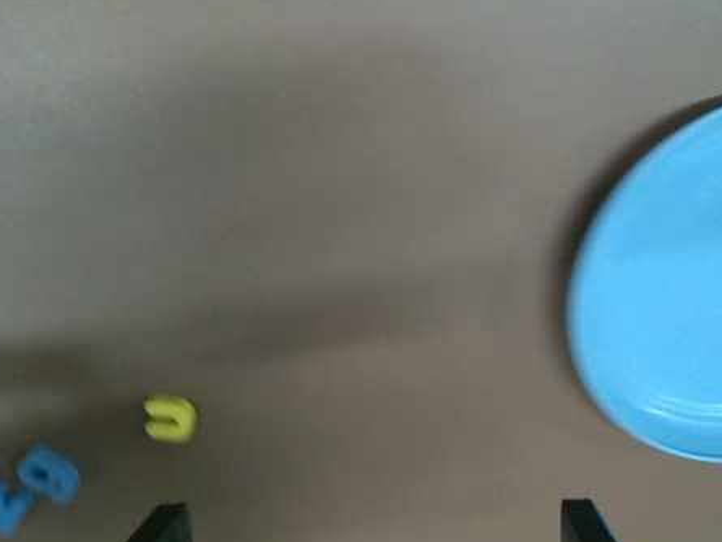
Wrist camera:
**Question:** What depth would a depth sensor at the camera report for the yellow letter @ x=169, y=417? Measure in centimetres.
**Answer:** 36.3

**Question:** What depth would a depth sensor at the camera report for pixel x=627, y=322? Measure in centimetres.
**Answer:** 31.0

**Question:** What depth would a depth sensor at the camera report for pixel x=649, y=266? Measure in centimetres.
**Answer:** 30.0

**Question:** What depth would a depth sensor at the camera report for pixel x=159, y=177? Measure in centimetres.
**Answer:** 31.0

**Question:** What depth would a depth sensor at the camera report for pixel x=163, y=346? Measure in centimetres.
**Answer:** 34.6

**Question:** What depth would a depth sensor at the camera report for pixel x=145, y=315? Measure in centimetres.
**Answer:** 34.0

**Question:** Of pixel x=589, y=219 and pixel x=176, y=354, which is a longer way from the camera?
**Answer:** pixel x=176, y=354

